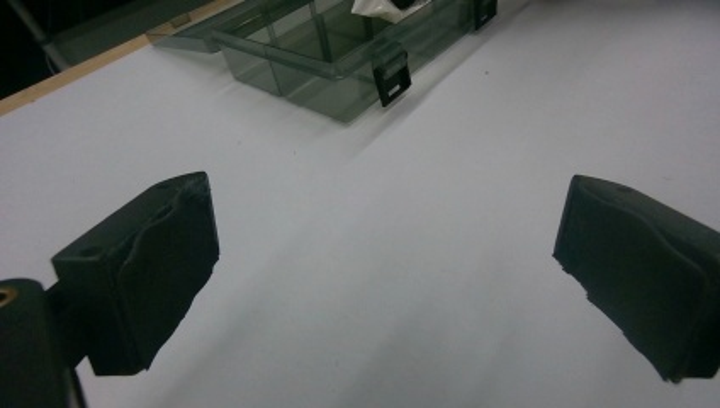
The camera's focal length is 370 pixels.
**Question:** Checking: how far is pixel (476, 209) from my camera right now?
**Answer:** Pixel (476, 209) sits 173 millimeters from the camera.

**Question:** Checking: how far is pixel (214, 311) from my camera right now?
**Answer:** Pixel (214, 311) sits 155 millimeters from the camera.

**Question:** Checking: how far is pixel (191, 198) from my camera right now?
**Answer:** Pixel (191, 198) sits 81 millimeters from the camera.

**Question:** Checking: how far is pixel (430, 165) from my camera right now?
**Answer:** Pixel (430, 165) sits 197 millimeters from the camera.

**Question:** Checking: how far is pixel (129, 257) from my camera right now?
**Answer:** Pixel (129, 257) sits 64 millimeters from the camera.

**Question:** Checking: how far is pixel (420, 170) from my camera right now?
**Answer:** Pixel (420, 170) sits 195 millimeters from the camera.

